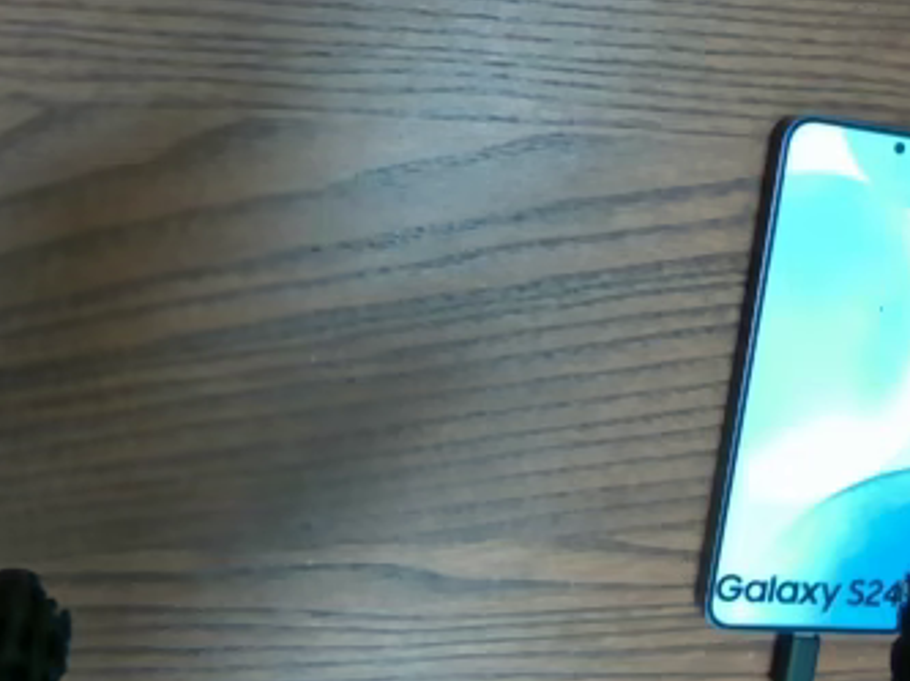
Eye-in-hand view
How far would my fingertips travel in a straight line to get to the phone at (878, 214) in inches?
Answer: Estimated at 8.5 inches.
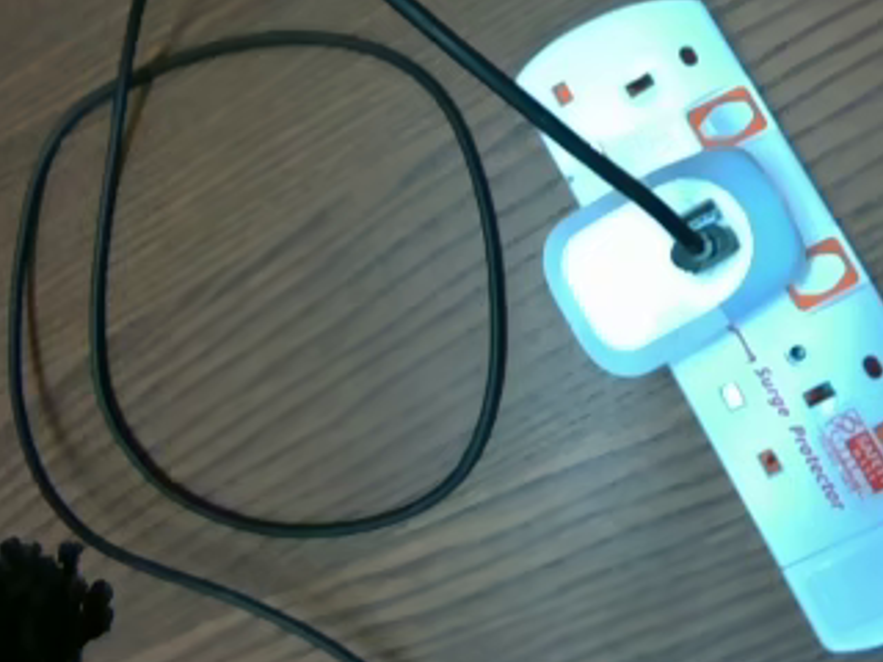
How far would my fingertips travel in a straight line to get to the power strip at (859, 475) in inches?
Answer: Estimated at 7.7 inches.
